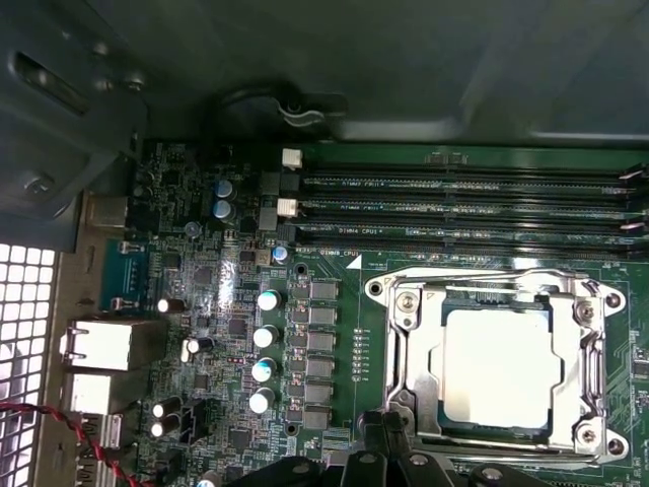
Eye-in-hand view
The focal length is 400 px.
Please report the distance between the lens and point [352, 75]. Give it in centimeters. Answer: 13.0 centimeters.
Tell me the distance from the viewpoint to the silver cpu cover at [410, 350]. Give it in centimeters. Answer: 16.0 centimeters.
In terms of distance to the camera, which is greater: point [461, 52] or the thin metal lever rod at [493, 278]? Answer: The thin metal lever rod at [493, 278].
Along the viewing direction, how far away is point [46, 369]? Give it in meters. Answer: 0.148 meters.
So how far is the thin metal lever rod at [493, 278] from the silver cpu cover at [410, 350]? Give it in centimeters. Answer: 4.5 centimeters.
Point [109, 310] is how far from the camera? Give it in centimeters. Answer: 17.3 centimeters.
